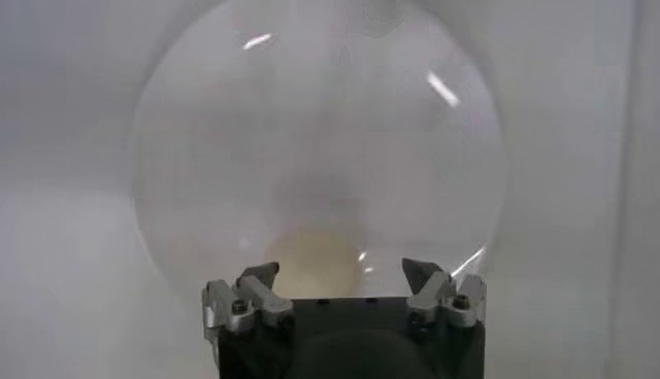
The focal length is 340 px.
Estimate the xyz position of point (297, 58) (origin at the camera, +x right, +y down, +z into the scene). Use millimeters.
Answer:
(-30, -120, 297)

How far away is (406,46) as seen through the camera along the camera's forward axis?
0.981 ft

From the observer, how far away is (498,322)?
0.326 metres

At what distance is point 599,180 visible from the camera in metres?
0.333

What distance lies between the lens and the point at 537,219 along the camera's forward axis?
0.328 metres

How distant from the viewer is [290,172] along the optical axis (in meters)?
0.305

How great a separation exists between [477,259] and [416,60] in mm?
190

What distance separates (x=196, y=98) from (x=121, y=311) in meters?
0.197

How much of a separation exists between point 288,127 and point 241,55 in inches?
2.81

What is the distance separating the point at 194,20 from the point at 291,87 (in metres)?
0.104

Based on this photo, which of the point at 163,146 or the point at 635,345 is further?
the point at 635,345

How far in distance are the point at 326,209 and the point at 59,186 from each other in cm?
23.2

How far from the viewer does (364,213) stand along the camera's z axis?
312 millimetres

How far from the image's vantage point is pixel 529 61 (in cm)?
32.4

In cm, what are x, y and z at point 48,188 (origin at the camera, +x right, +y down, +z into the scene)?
(-24.4, -0.6, 28.9)

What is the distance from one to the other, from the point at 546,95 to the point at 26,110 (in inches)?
18.52

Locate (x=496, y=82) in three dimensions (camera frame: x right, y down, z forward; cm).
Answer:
(15.7, -10.7, 32.2)

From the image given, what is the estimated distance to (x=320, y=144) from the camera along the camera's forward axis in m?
0.307

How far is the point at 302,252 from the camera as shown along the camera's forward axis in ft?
1.009

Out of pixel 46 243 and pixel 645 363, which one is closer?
pixel 46 243

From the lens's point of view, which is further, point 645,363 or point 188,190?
point 645,363
